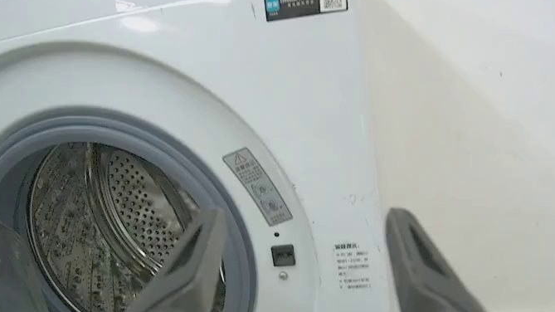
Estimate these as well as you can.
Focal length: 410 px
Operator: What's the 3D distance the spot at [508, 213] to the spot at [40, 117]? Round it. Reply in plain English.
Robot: The distance of the spot at [508, 213] from the spot at [40, 117] is about 83 centimetres.
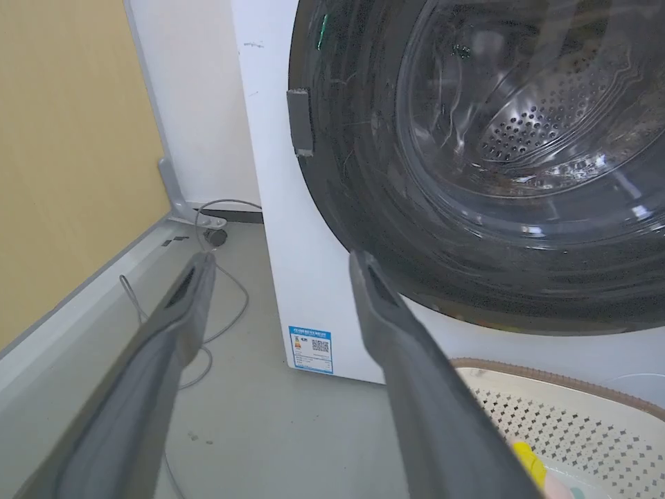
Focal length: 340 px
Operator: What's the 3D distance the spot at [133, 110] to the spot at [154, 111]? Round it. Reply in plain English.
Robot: The distance of the spot at [133, 110] from the spot at [154, 111] is about 8 centimetres.
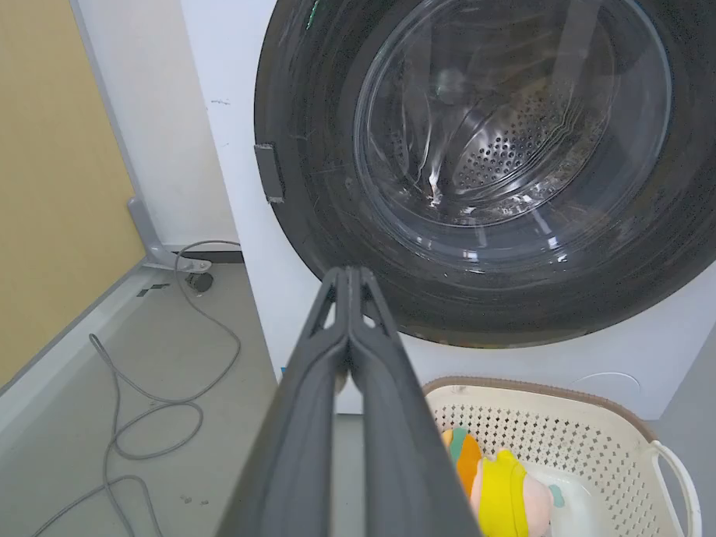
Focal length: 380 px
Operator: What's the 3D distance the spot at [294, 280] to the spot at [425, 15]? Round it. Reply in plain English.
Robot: The distance of the spot at [294, 280] from the spot at [425, 15] is about 33 centimetres.
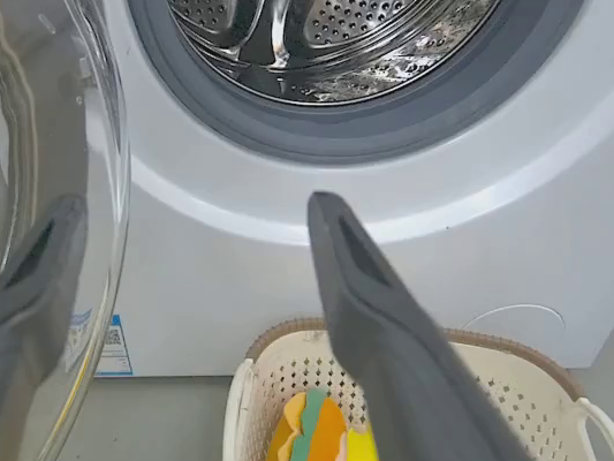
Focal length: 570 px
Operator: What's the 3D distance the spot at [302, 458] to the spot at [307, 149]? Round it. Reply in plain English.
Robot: The distance of the spot at [302, 458] from the spot at [307, 149] is about 28 centimetres.
